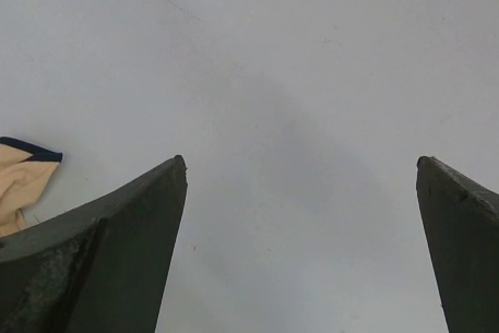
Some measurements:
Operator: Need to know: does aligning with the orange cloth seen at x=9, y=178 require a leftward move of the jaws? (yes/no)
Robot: Yes.
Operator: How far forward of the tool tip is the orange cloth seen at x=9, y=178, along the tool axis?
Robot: 3.1 inches more.
